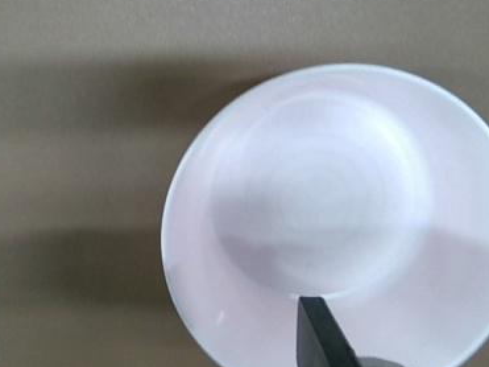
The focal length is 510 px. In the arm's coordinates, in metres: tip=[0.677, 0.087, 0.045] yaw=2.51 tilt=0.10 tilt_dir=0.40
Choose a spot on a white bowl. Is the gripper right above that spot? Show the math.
White bowl: at (348, 185)
Going straight down, the gripper lands at: (163, 233)
Offset right in the picture: about 0.078 m
Offset up in the picture: about 0.022 m
Picture right, in the arm's axes = (cos(yaw), sin(yaw)) = (cos(2.51), sin(2.51)) = (-0.807, 0.590)
Picture up, in the arm's axes = (-sin(yaw), cos(yaw)) = (-0.590, -0.807)
Move = offset right * picture right + offset up * picture up = 0.078 * (-0.807, 0.590) + 0.022 * (-0.590, -0.807) = (-0.076, 0.028) m
Target = tip + move = (0.677, 0.087) + (-0.076, 0.028) = (0.601, 0.115) m
Length of the move = sqrt((-0.076)^2 + 0.028^2) = 0.081 m
Lined up (within 0.02 m)? 0.081 >= 0.02, so no
